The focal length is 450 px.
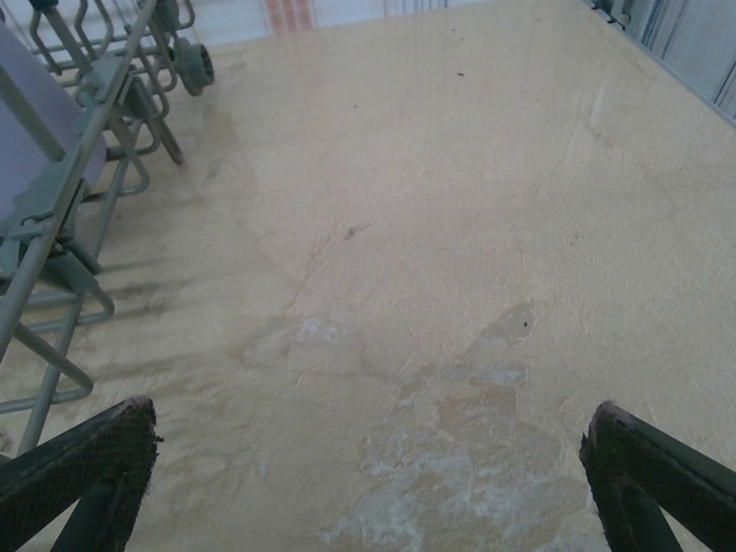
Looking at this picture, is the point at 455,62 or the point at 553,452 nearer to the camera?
the point at 553,452

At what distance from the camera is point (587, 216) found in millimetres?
216

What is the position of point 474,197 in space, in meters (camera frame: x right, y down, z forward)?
(0.056, -0.039, 0.232)

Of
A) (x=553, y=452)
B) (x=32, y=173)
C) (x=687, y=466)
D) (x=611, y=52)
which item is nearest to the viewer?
(x=687, y=466)

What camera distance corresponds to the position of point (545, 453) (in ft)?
0.490

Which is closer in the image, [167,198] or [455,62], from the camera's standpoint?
[167,198]

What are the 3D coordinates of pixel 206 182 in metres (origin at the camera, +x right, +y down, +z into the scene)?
(-0.092, -0.053, 0.262)

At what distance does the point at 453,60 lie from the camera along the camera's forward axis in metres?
0.328

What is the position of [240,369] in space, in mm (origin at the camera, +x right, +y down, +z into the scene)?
(-50, 39, 181)

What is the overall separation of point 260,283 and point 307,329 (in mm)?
36

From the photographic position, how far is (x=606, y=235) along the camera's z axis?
207mm

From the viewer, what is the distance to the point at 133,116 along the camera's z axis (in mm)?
198

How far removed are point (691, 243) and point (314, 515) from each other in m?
0.193

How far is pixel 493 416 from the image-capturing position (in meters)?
0.159

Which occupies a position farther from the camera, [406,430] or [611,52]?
[611,52]

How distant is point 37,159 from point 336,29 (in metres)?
0.284

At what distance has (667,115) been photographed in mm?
260

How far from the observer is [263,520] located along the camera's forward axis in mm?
145

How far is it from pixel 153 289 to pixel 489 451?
0.163 m

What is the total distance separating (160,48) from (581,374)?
0.269m

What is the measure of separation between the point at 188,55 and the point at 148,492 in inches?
10.20

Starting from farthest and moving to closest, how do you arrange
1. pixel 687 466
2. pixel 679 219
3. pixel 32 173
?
pixel 679 219
pixel 32 173
pixel 687 466

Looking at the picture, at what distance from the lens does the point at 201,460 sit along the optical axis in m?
0.159
